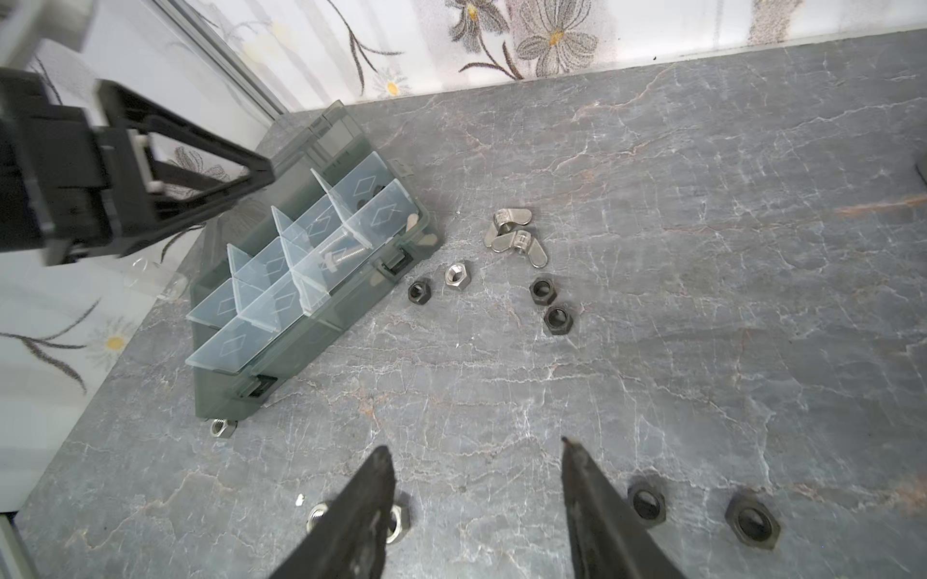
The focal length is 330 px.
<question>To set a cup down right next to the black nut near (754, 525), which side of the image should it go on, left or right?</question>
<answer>right</answer>
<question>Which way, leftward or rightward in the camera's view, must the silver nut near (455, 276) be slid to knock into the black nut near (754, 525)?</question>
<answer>rightward</answer>
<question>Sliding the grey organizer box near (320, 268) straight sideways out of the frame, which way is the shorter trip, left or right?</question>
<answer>left</answer>
